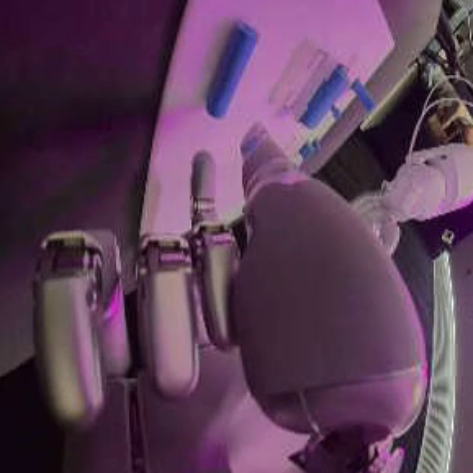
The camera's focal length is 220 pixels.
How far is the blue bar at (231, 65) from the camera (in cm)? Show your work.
Actual span ≈ 4.9 cm
Edges: (211, 116), (248, 25)
Apparent span = √((248 - 211)² + (116 - 25)²) = 98 px
Depth = focal length × actual span / apparent span = 220 × 4.9 / 98 = 11.0 cm
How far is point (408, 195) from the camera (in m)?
0.35
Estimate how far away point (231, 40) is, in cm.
11.3
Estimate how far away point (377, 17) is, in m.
0.19
